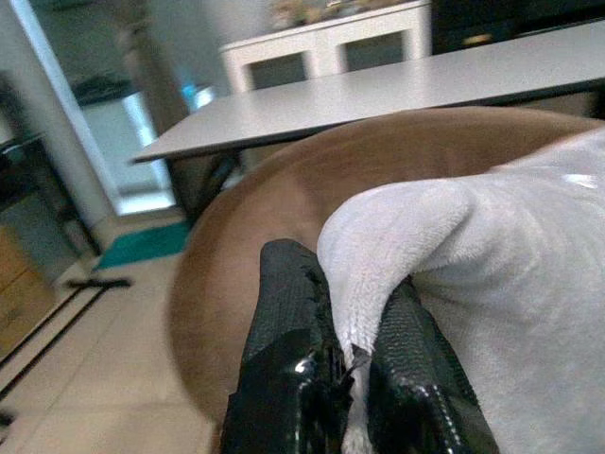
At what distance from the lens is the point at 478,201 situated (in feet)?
0.259

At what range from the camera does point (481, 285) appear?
0.084 meters

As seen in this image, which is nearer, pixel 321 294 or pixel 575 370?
pixel 321 294

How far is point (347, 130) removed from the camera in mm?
725

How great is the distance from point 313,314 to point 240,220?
575 mm

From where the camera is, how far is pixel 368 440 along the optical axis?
0.063 meters

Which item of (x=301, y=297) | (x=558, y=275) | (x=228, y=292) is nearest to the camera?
(x=301, y=297)

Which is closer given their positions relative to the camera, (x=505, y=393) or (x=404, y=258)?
(x=404, y=258)

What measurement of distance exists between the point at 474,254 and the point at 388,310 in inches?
1.06

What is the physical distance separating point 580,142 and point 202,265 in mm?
505

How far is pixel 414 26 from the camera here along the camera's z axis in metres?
1.226

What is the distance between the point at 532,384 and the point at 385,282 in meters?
0.059

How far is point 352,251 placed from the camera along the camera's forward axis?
0.225ft

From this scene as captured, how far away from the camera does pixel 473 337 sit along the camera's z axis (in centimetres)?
9.2

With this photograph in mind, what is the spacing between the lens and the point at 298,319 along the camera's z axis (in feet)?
0.198

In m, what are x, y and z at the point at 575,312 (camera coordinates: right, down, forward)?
(0.063, 0.021, 0.089)

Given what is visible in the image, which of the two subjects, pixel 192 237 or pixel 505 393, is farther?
pixel 192 237

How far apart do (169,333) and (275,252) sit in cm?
54.3

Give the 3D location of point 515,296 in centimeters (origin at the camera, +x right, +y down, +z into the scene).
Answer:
(4.8, 1.6, 8.6)

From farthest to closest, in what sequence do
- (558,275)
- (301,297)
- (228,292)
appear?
(228,292) → (558,275) → (301,297)

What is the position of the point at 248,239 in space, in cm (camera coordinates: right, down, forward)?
(-8.9, 2.6, 61.5)

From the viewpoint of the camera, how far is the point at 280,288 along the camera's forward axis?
0.216ft

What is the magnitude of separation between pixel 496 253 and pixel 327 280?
3.7 centimetres
